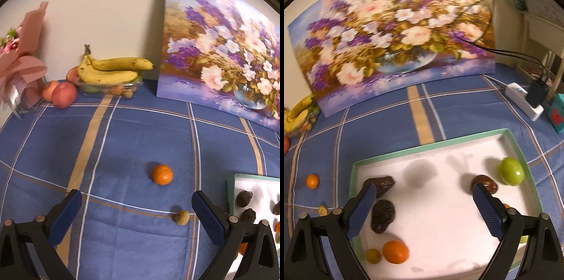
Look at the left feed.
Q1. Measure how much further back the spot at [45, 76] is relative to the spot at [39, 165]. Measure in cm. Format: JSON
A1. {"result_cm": 15.7}

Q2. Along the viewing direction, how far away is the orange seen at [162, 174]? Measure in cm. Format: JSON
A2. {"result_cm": 20.7}

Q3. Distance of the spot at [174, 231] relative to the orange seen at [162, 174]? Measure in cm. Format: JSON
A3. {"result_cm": 10.0}

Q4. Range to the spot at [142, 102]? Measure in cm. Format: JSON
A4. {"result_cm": 34.6}

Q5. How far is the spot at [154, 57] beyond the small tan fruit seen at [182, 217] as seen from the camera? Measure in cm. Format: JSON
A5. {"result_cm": 18.2}

